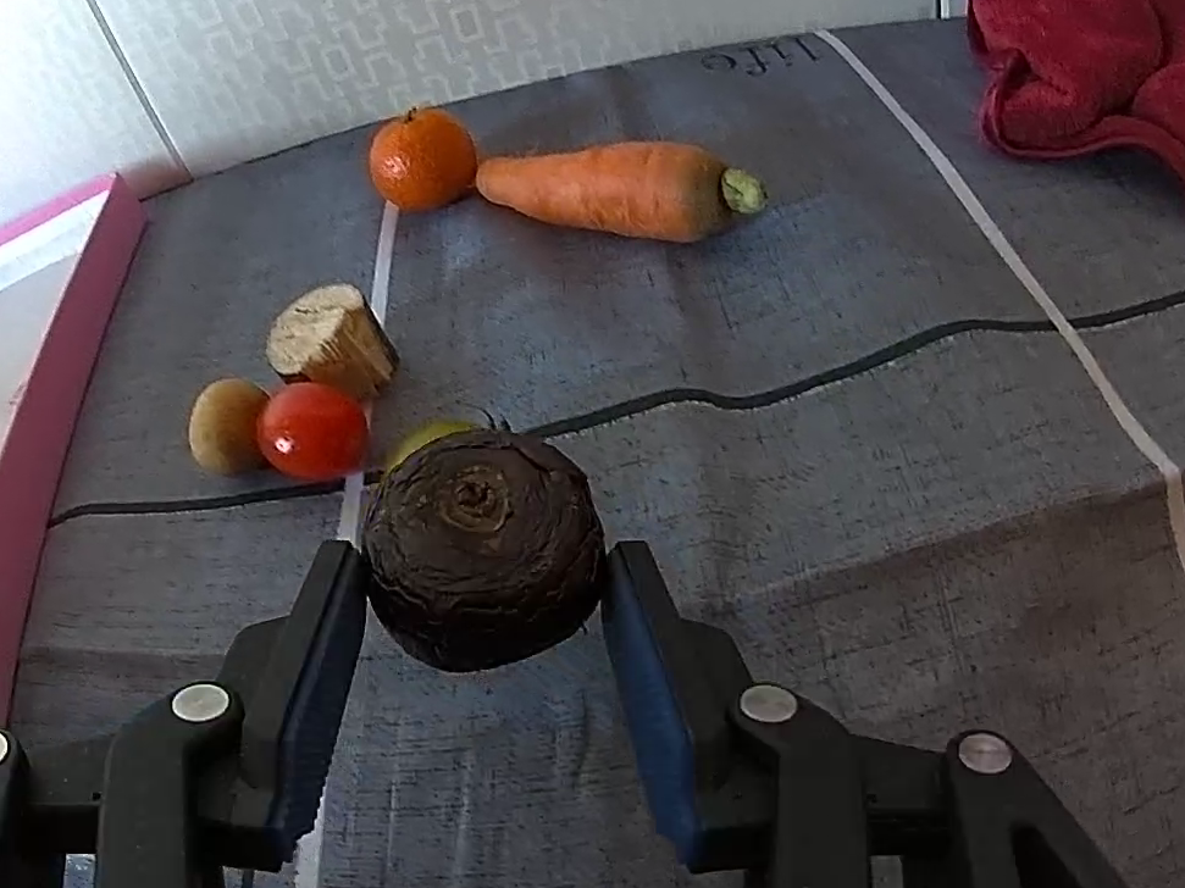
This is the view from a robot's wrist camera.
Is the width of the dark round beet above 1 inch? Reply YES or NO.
YES
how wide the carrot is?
1.1 inches
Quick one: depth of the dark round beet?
4.5 inches
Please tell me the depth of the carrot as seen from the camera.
8.4 inches
